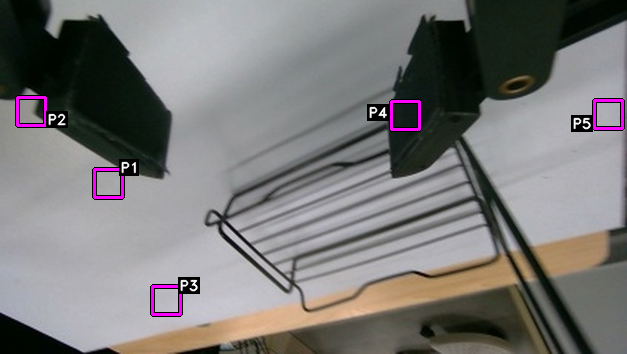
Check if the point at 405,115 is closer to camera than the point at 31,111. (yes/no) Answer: yes
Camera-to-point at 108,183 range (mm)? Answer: about 307 millimeters
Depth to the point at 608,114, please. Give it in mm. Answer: about 229 millimeters
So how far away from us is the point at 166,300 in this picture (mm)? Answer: about 443 millimeters
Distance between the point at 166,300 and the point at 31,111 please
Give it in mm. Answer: about 291 millimeters
